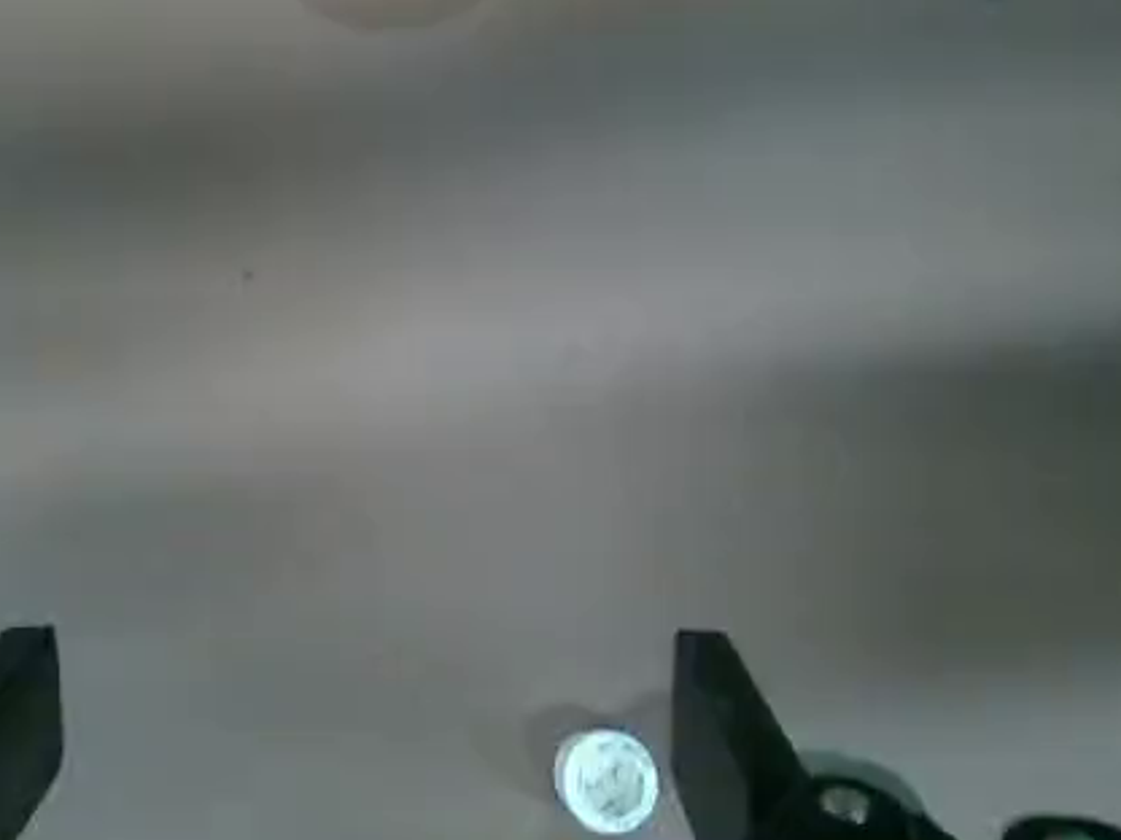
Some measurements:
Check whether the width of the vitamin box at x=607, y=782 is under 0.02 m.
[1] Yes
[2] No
[2]
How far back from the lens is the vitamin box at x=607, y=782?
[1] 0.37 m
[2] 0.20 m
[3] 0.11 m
[1]
